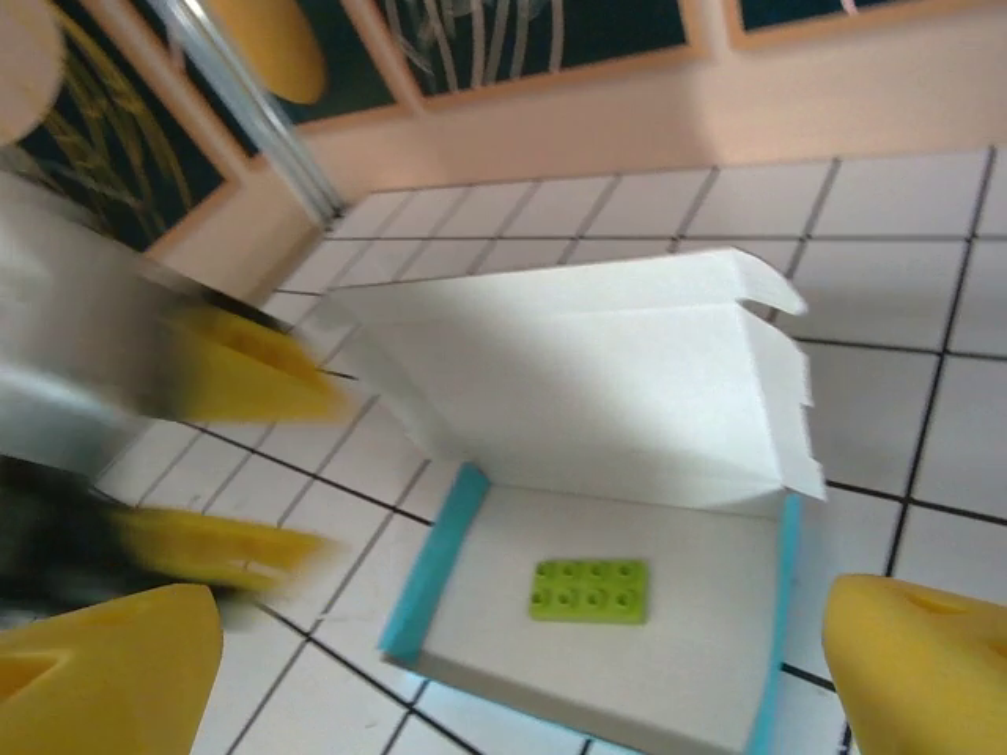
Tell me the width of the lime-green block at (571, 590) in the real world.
roughly 3.3 cm
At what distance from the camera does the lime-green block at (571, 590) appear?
roughly 33.8 cm
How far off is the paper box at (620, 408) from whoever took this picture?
roughly 30.2 cm
